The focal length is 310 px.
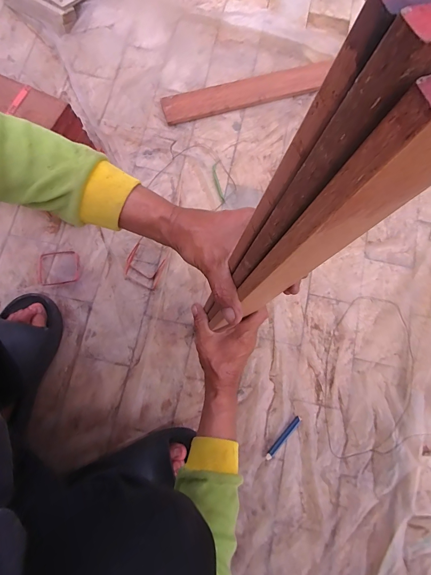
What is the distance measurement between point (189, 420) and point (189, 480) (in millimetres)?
199

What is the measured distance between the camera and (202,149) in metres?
0.661

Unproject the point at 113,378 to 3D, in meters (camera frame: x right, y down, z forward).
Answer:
(-0.184, 0.165, 0.560)

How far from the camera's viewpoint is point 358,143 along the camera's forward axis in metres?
0.101

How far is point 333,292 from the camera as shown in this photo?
1.993 ft

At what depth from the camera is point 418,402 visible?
0.540 metres

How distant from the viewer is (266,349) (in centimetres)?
57.8

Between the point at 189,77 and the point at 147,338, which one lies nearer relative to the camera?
the point at 147,338

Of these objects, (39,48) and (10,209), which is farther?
(39,48)

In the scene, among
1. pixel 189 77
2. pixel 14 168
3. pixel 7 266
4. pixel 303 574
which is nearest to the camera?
pixel 14 168

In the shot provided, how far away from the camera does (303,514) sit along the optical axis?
0.520 meters

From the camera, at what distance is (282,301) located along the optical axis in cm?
60.2

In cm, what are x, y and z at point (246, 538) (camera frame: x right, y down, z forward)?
(5.0, 40.9, 50.4)

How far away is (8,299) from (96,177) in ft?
1.463

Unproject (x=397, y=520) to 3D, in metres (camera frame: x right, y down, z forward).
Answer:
(0.297, 0.381, 0.506)

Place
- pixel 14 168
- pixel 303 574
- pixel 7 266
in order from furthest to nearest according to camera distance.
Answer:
1. pixel 7 266
2. pixel 303 574
3. pixel 14 168

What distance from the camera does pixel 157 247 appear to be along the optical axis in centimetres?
61.7

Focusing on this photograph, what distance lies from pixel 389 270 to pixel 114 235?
556mm

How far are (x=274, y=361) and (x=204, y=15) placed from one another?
31.68 inches

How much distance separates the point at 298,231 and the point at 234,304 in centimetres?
12.1

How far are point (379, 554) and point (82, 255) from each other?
0.734 metres

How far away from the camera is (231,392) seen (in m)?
0.390
